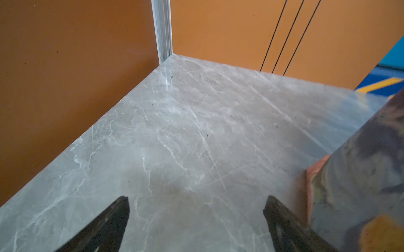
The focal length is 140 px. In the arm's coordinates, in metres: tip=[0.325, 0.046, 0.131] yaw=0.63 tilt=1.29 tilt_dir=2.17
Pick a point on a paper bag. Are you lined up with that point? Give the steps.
Paper bag: pixel (360, 174)
Where the gripper would land if it went straight down: (188, 241)
Error right in the picture: about 0.138 m
Error up in the picture: about 0.023 m
Picture right, in the arm's axes = (cos(yaw), sin(yaw)) = (cos(0.63), sin(0.63)) = (0.808, 0.589)
Picture up, in the arm's axes = (-sin(yaw), cos(yaw)) = (-0.589, 0.808)
Move = error right * picture right + error up * picture up = 0.138 * (0.808, 0.589) + 0.023 * (-0.589, 0.808) = (0.098, 0.100) m
Target = tip + move = (0.325, 0.046) + (0.098, 0.100) = (0.423, 0.146) m
Distance to move = sqrt(0.098^2 + 0.100^2) = 0.140 m
Lined up (within 0.02 m)? 0.140 >= 0.02, so no
